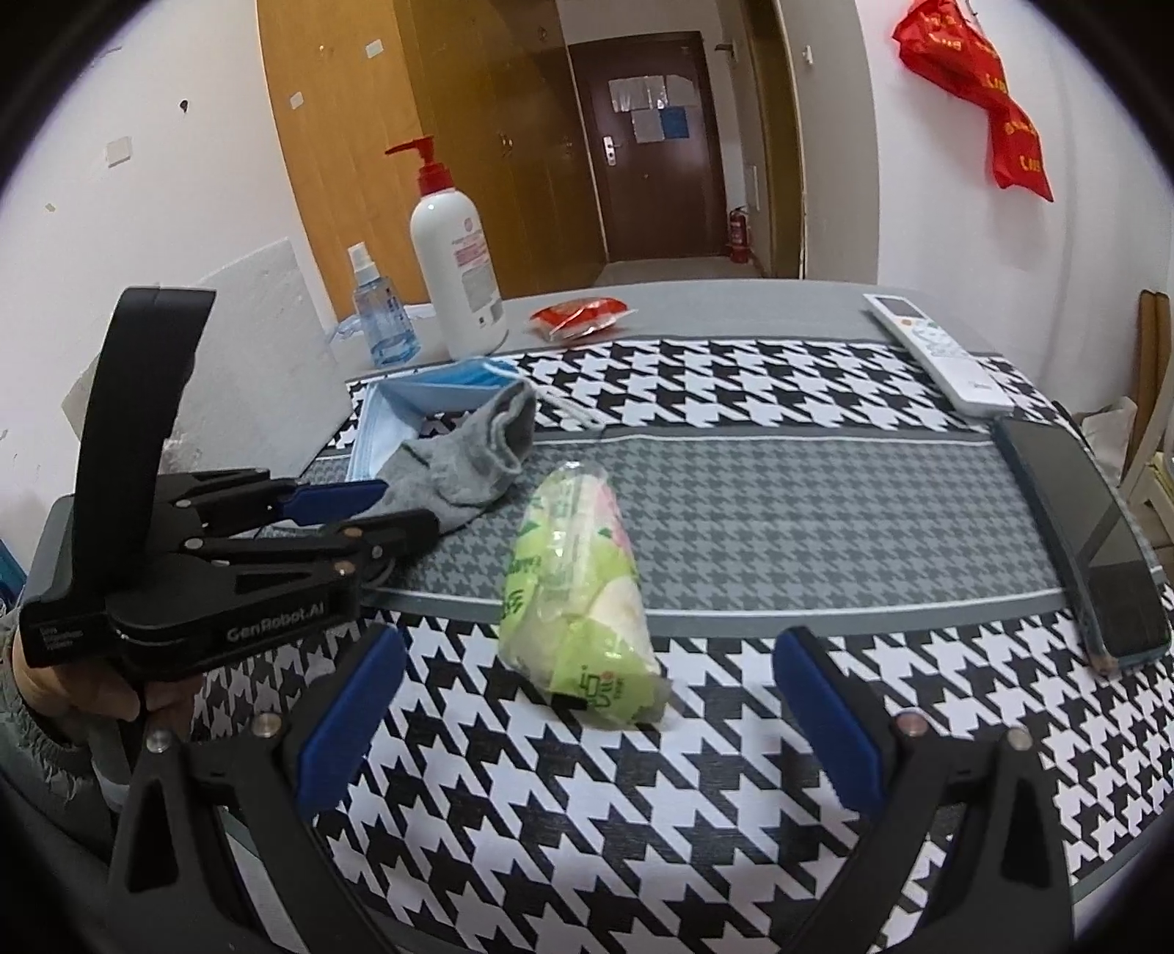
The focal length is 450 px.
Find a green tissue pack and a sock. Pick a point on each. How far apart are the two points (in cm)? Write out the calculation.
Green tissue pack: at (579, 589), depth ≈ 12.6 cm
Sock: at (469, 464), depth ≈ 21.4 cm
Gap across the image ≈ 6.9 cm
Depth gap = 21.4 - 12.6 = 8.8 cm
Distance = sqrt(gap across the image^2 + depth gap^2) = sqrt(6.9^2 + 8.8^2) = 11.2 cm
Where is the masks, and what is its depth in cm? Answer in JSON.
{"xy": [431, 396], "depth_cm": 25.7}
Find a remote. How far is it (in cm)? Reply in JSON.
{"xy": [930, 351], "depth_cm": 22.6}
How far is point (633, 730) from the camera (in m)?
0.123
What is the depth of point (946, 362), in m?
0.215
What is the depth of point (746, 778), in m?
0.105
